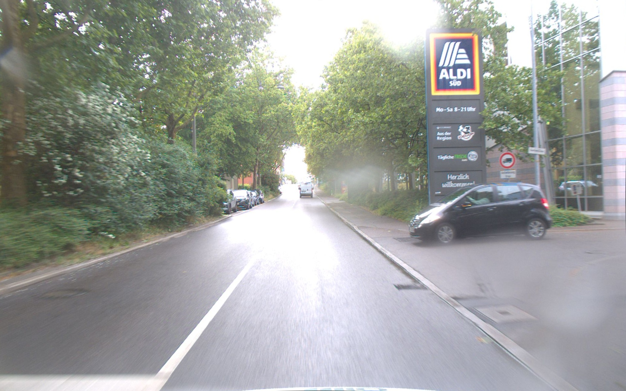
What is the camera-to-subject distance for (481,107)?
21351mm

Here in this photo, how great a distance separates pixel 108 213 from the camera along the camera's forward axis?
13.1m

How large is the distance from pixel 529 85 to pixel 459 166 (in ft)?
15.8

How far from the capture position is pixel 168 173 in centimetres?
1835

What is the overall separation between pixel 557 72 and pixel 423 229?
1247 cm

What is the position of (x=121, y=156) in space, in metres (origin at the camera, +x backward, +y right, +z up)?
(-13.69, -5.12, 0.88)

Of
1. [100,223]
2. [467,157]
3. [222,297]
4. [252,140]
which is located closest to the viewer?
[222,297]

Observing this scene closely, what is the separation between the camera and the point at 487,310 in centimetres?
679

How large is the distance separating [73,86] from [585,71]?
19.9 metres

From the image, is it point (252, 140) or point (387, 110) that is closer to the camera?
point (387, 110)

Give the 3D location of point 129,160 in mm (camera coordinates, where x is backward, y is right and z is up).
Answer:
(-14883, -5324, 869)

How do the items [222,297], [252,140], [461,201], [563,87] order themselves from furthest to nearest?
[252,140] > [563,87] > [461,201] > [222,297]

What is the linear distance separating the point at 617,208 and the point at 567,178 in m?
3.21

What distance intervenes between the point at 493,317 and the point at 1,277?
760cm

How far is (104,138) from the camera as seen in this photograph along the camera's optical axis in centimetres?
1223

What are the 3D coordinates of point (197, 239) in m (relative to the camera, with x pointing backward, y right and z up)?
(-17.20, -3.95, -1.48)

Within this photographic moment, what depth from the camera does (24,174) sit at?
1167 cm

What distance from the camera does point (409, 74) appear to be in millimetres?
21843

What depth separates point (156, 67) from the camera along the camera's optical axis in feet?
63.3

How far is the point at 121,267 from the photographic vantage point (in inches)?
426

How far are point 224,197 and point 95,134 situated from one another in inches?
672

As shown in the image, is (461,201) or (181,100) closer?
(461,201)

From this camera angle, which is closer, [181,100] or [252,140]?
[181,100]
